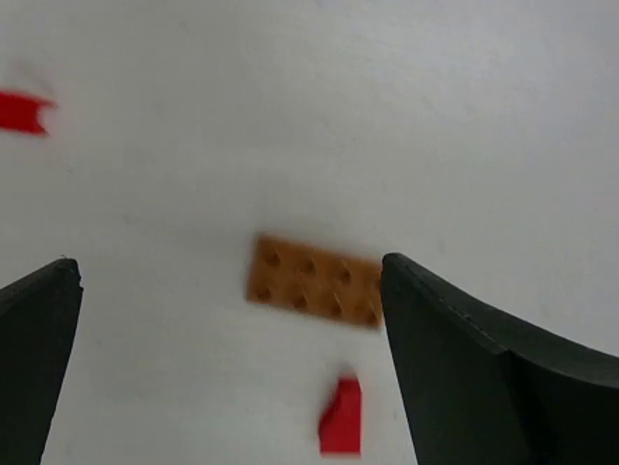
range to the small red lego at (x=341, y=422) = 25 centimetres
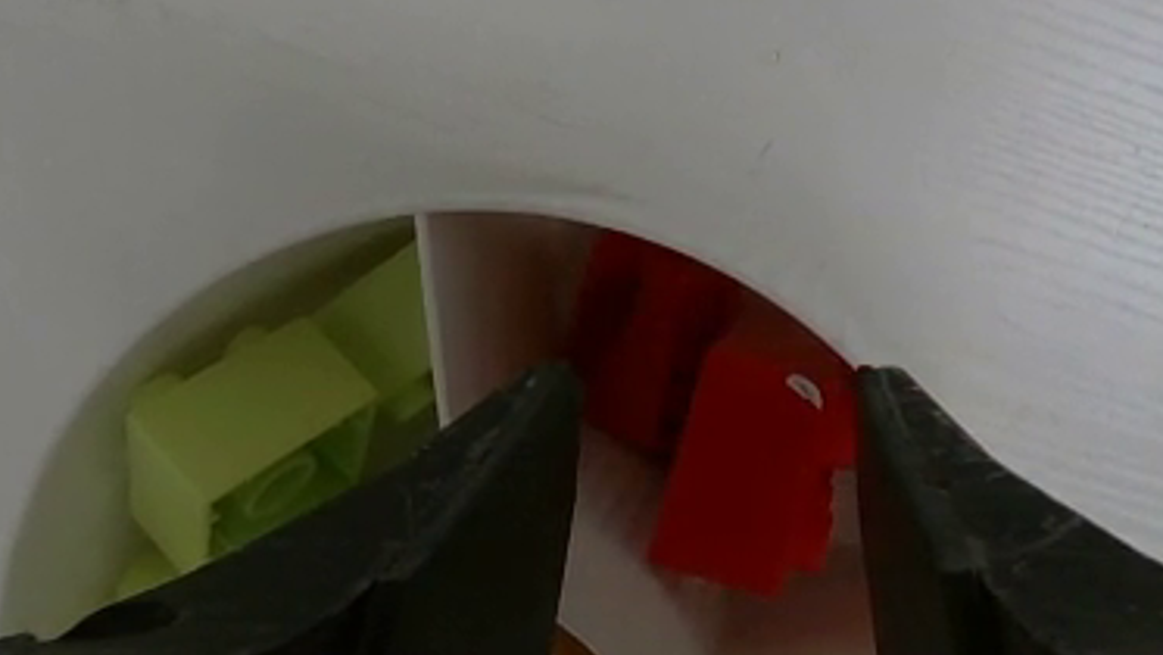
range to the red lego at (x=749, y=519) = 17 centimetres
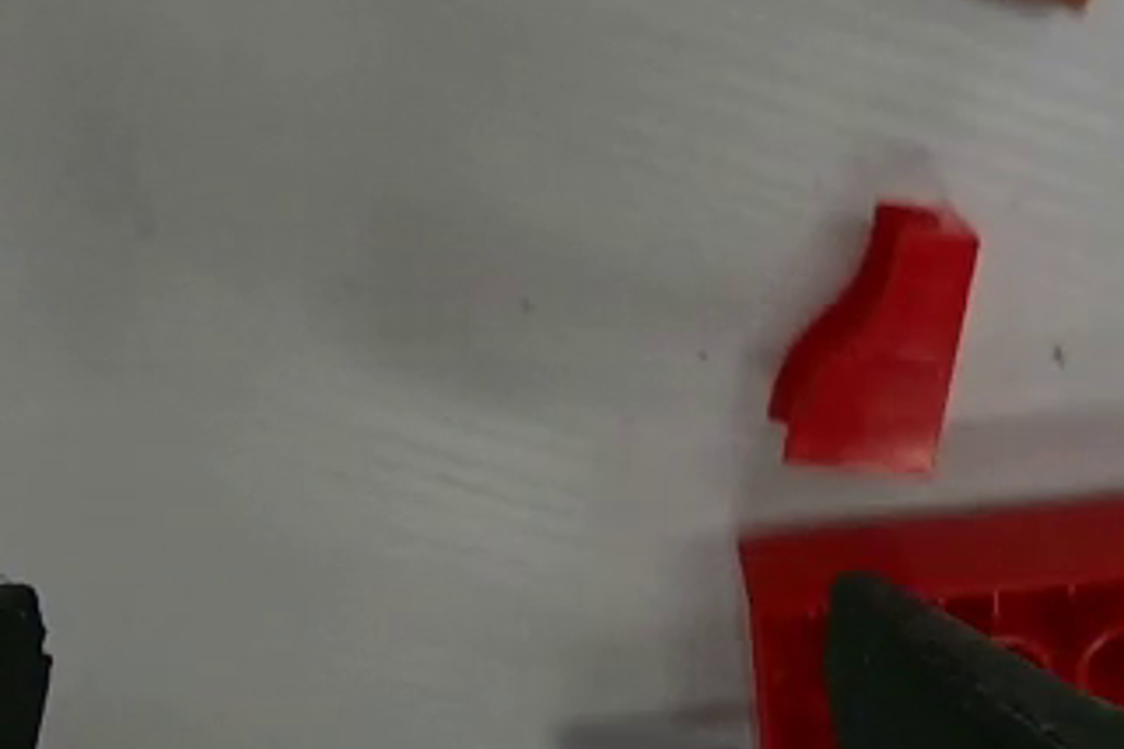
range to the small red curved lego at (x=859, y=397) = 17 centimetres
